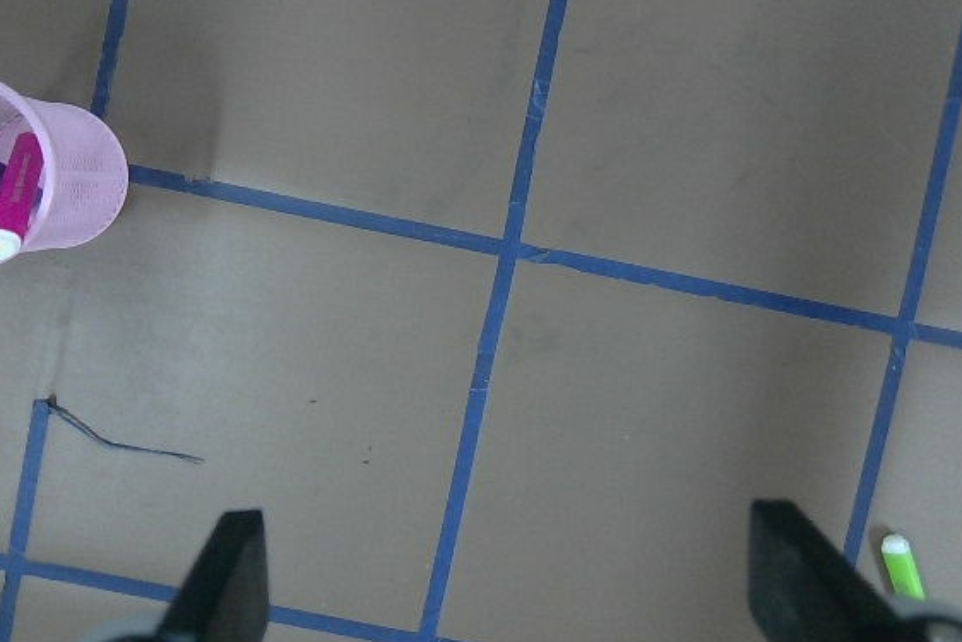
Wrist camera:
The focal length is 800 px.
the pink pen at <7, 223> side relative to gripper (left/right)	Left
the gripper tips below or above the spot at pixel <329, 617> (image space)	Above
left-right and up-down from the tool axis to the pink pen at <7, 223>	Left 20 cm, up 5 cm
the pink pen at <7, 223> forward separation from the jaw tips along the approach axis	18 cm
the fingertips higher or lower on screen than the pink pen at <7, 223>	Lower
